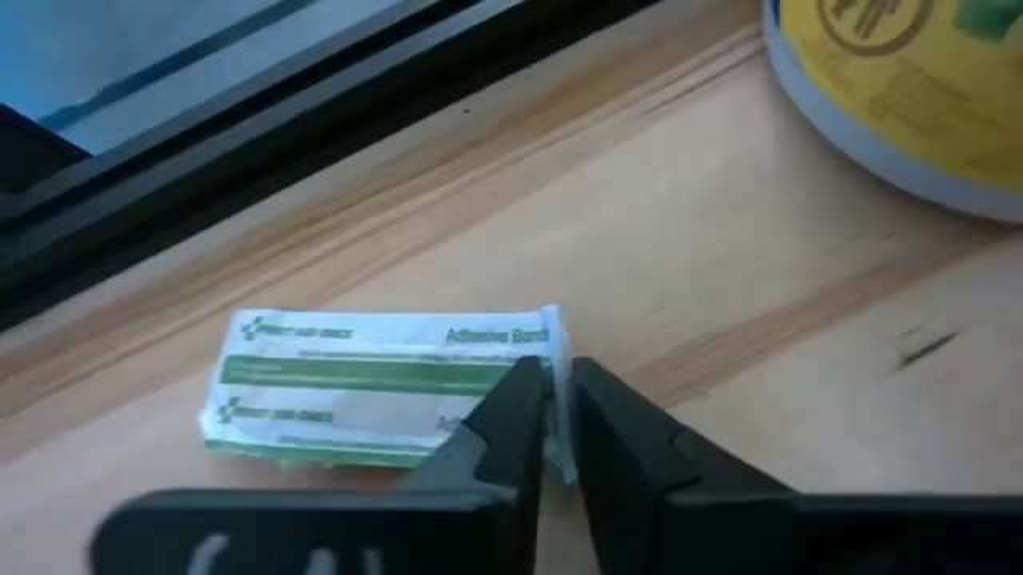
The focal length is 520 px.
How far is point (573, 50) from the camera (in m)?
0.15
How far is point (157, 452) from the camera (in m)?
0.13
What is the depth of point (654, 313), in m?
0.12
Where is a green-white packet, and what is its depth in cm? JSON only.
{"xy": [346, 388], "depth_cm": 11.2}
